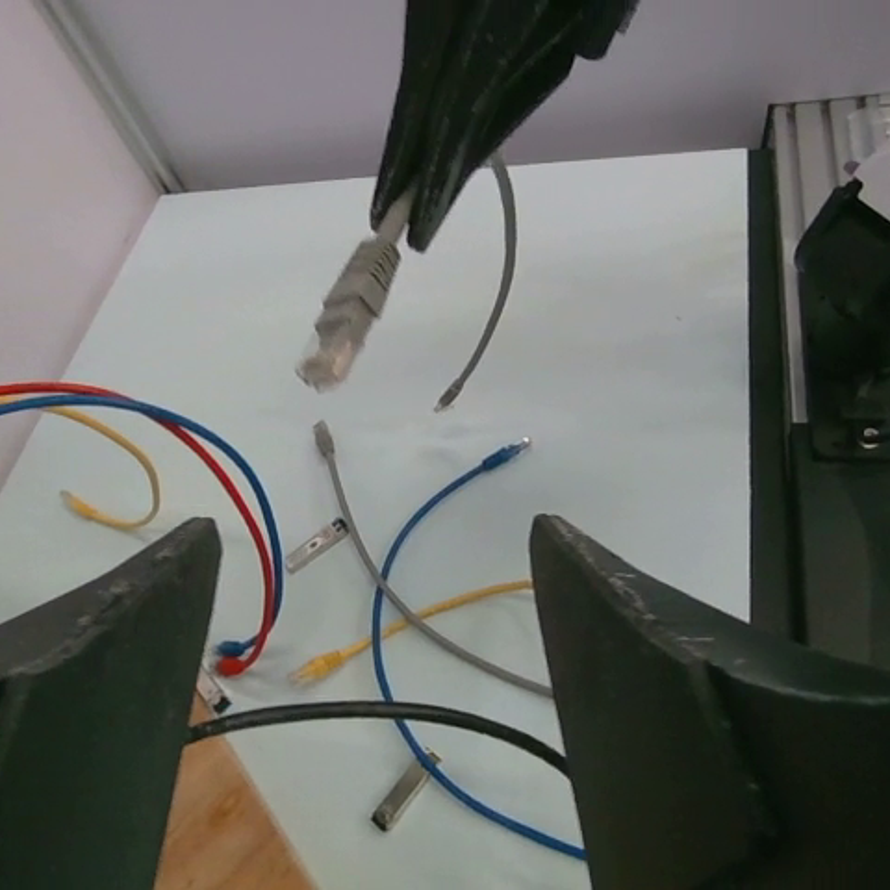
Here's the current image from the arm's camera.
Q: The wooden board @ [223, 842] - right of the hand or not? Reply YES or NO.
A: NO
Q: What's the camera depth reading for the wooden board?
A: 0.473 m
